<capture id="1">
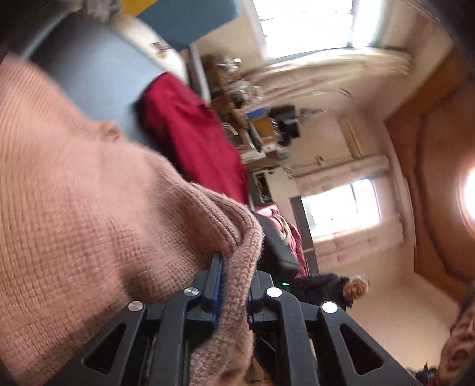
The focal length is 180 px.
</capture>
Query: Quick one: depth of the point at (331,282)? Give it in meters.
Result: 1.1 m
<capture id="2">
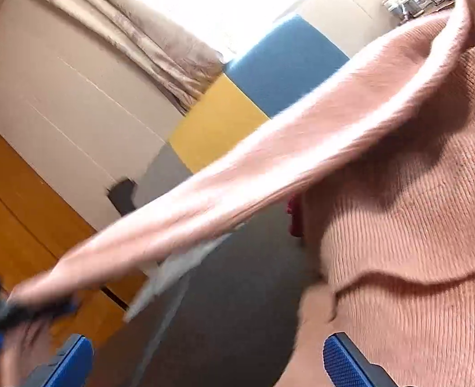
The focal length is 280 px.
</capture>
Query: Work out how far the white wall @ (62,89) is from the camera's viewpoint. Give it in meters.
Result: 1.8 m
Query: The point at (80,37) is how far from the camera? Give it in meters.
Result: 1.6 m
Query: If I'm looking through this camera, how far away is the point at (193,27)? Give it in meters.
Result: 1.6 m
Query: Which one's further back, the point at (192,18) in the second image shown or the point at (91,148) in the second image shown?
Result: The point at (91,148) in the second image shown
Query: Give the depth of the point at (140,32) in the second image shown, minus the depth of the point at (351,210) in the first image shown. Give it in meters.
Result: -1.2 m
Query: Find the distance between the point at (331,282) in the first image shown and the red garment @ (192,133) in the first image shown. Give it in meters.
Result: 1.2 m
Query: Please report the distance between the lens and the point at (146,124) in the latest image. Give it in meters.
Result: 1.8 m
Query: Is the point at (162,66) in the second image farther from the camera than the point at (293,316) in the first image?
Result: Yep
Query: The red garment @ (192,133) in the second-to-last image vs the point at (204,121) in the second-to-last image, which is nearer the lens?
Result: The red garment @ (192,133) in the second-to-last image
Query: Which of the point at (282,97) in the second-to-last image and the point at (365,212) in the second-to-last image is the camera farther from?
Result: The point at (365,212) in the second-to-last image
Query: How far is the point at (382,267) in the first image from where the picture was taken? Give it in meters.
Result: 2.5 m
